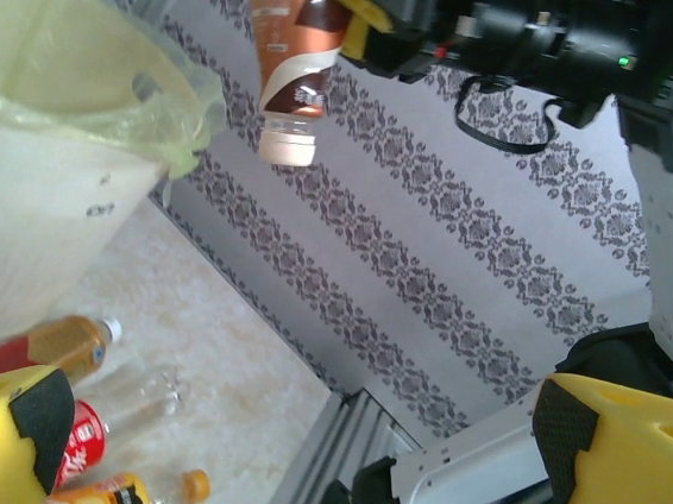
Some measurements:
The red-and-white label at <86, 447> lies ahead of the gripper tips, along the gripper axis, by 19.9 centimeters.
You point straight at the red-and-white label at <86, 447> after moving 18.3 centimeters to the left and 27.2 centimeters down.
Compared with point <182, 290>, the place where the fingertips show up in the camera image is lower.
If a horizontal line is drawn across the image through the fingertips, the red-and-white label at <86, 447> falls below it.
